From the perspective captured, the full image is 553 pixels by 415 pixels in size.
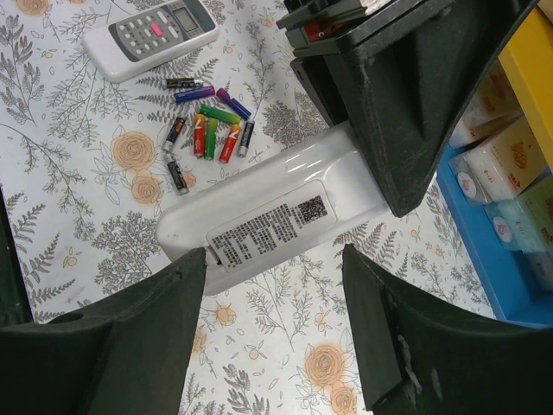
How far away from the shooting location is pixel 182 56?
0.365 metres

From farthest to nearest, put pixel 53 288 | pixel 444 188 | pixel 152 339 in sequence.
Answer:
pixel 444 188 > pixel 53 288 > pixel 152 339

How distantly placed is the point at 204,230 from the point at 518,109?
436mm

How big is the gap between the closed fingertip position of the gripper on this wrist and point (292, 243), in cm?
1.1

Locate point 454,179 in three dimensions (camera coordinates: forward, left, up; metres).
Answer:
(0.432, -0.227, 0.041)

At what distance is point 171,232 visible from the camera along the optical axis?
0.149m

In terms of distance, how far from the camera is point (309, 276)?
0.362 meters

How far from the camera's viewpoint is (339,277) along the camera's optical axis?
37.2 cm

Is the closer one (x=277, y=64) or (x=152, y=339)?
(x=152, y=339)

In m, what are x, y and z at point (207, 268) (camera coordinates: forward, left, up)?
(0.153, 0.031, -0.026)

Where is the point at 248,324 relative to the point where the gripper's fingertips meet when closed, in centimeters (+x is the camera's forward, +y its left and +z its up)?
(18.4, 2.7, -9.2)

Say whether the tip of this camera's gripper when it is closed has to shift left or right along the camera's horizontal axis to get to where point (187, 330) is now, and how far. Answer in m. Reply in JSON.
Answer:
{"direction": "left", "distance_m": 0.030}

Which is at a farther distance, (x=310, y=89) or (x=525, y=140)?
(x=525, y=140)

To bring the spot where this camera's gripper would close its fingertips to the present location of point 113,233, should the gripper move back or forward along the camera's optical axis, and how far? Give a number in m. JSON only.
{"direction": "forward", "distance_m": 0.163}

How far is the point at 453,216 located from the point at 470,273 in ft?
0.247

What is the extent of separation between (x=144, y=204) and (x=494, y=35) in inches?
11.62

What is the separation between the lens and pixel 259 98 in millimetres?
383

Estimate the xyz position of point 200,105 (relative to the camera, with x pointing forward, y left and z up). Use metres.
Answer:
(0.360, 0.081, 0.113)

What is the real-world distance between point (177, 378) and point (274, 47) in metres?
0.386

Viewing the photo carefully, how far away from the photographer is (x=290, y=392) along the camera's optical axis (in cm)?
33.3

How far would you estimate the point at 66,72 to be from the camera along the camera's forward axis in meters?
0.326

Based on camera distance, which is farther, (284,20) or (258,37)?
(258,37)

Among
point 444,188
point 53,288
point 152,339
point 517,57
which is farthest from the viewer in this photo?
point 444,188

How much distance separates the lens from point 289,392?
1.093ft

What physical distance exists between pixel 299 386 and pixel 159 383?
0.281m

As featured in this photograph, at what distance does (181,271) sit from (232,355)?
0.241 metres

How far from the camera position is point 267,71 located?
1.291ft
